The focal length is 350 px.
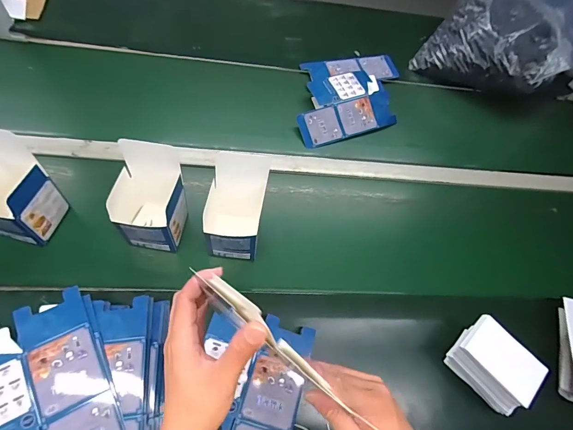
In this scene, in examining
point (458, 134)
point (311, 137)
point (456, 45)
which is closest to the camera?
point (311, 137)

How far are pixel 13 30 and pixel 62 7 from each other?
0.404 feet

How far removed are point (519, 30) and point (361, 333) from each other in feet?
2.425

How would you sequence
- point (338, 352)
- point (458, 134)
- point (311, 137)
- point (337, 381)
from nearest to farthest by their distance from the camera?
point (337, 381)
point (338, 352)
point (311, 137)
point (458, 134)

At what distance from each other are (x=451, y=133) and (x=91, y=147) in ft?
3.089

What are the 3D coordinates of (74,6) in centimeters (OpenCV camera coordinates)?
(-48.3, -47.4, 78.5)

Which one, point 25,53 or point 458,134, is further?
point 458,134

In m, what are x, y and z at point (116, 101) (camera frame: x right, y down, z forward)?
(-0.440, -0.294, 0.893)

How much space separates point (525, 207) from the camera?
78.2 cm

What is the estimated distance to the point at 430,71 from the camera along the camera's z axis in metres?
0.851

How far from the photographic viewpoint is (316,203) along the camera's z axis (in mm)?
687

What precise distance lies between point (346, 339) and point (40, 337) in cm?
47.7

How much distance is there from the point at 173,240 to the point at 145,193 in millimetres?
104

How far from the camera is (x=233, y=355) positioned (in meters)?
0.248

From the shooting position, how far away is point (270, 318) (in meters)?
0.544

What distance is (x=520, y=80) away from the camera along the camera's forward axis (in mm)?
773

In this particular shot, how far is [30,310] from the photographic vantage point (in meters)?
0.451

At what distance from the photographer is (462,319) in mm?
607

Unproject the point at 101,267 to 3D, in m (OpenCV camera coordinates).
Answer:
(-0.345, 0.099, 0.644)

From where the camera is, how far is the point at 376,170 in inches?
28.51

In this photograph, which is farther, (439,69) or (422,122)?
(422,122)

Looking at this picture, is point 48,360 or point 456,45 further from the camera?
point 456,45

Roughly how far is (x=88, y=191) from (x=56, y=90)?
0.387 meters
